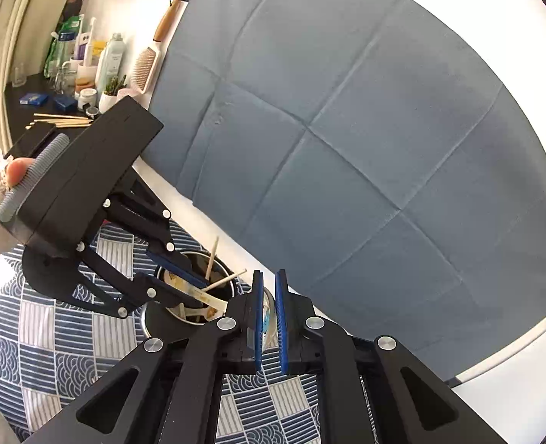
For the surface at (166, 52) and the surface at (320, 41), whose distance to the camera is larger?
The surface at (166, 52).
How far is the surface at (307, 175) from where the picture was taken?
About 0.401 m.
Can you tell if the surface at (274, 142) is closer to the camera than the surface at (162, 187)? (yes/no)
Yes.
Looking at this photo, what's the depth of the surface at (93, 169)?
About 0.072 m.
